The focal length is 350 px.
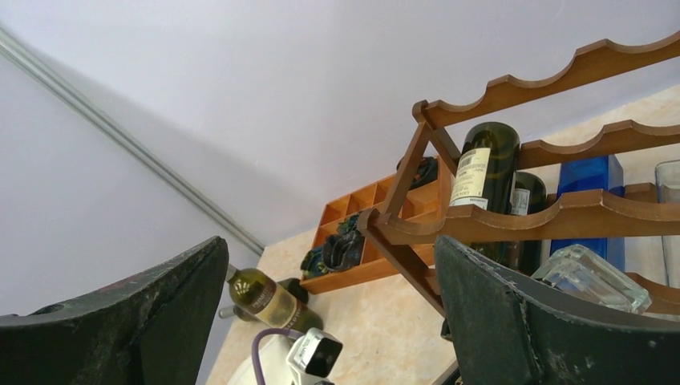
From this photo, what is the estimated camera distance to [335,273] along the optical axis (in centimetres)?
72.5

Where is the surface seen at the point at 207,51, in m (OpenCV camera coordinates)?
(-0.282, -0.303, 0.729)

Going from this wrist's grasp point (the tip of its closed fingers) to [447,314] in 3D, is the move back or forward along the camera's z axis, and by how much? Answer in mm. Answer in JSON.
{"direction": "back", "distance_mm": 18}

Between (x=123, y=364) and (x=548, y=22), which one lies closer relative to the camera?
(x=123, y=364)

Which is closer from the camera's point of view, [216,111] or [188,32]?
[188,32]

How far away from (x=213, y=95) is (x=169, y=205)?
0.37 meters

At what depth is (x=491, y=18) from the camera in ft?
1.92

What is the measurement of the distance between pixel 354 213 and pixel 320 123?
223 millimetres

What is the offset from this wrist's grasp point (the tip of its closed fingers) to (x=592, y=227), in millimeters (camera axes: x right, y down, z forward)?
(190, 4, 104)

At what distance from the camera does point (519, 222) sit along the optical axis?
0.29 metres

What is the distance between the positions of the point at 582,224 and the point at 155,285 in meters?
0.28

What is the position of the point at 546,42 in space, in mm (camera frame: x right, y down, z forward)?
(357, -264, 593)

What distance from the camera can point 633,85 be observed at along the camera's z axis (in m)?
0.60

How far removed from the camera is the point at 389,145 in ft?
2.62

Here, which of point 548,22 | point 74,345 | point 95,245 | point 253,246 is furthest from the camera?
point 253,246

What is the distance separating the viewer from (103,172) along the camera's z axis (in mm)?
868

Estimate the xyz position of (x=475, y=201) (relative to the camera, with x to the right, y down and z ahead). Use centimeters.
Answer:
(16.2, 0.8, 41.3)

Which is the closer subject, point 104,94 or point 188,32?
point 188,32

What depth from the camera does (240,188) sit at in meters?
0.99

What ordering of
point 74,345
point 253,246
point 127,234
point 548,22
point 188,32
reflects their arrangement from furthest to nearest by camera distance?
1. point 253,246
2. point 127,234
3. point 188,32
4. point 548,22
5. point 74,345

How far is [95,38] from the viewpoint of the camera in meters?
0.76

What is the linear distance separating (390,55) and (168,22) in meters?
0.46

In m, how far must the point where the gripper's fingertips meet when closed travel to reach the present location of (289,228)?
0.94

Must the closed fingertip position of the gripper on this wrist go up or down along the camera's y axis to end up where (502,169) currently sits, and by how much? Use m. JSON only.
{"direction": "up", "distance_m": 0.052}

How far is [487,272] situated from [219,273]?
0.321ft

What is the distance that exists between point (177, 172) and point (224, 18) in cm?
49.4

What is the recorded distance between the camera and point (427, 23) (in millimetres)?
610
